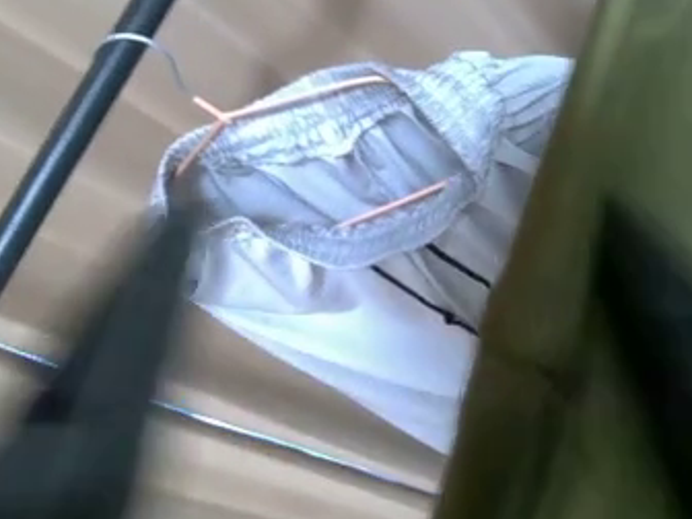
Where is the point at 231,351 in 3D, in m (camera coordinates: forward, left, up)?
(0.820, 0.139, -0.111)

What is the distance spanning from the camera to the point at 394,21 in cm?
80.6

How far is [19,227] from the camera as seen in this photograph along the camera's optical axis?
384 millimetres

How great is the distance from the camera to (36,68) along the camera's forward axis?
624 mm

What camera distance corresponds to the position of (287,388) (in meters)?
0.871

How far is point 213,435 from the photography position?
81.7cm

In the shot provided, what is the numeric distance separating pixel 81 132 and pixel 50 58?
290 millimetres

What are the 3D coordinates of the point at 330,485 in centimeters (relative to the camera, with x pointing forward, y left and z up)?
(94.6, 2.2, -31.6)

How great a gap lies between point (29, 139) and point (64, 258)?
12.4 cm

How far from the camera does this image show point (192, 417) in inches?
31.37

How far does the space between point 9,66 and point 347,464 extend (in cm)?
65.2

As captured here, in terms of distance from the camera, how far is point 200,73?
69.9cm

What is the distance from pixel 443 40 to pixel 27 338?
59.9cm

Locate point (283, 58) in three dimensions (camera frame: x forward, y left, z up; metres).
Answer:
(0.744, 0.070, 0.224)

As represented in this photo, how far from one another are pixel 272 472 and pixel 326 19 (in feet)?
1.884

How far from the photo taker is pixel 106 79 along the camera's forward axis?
0.393 metres

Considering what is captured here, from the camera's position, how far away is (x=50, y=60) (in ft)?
2.061
